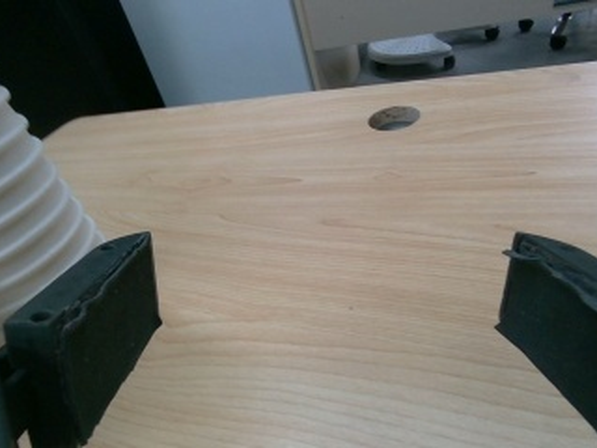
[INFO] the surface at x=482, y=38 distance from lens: 2.014 m.
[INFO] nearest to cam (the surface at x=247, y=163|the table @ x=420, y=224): The table @ x=420, y=224.
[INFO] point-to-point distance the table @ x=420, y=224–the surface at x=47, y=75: 1.403 m.
